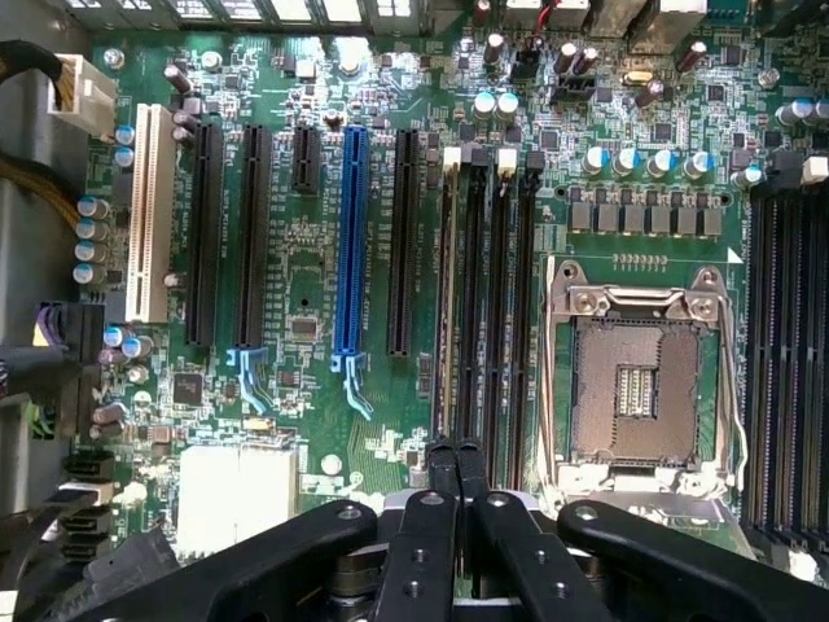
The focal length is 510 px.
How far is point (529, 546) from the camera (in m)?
0.090
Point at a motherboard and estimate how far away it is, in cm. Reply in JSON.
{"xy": [360, 249], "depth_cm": 20.3}
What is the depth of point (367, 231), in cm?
20.9
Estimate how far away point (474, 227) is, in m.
0.204
